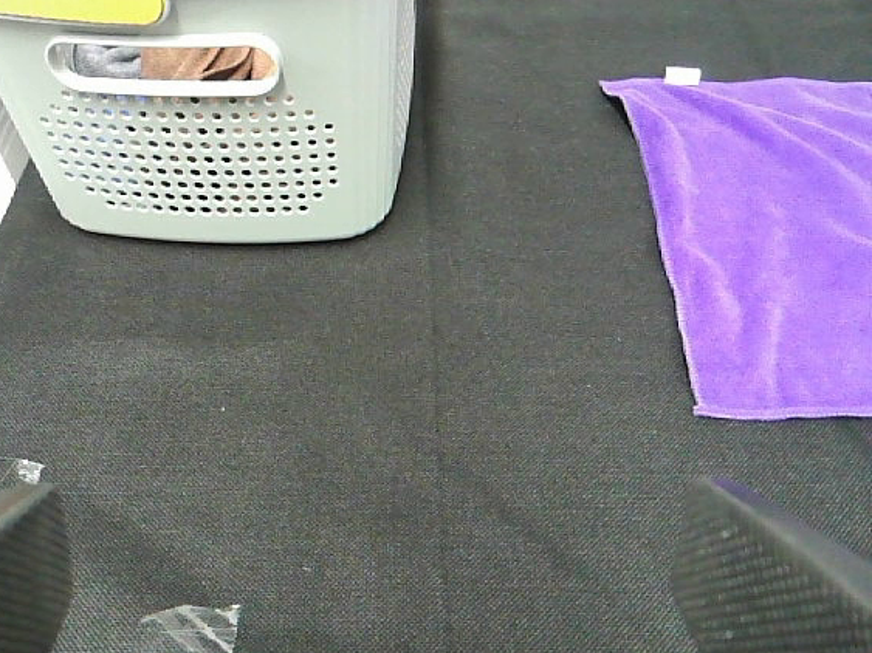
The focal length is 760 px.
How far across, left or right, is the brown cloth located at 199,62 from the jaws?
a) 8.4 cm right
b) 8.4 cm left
b) 8.4 cm left
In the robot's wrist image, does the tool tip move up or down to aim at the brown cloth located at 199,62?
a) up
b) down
a) up
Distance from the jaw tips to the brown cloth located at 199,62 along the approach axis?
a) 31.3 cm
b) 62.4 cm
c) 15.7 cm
a) 31.3 cm
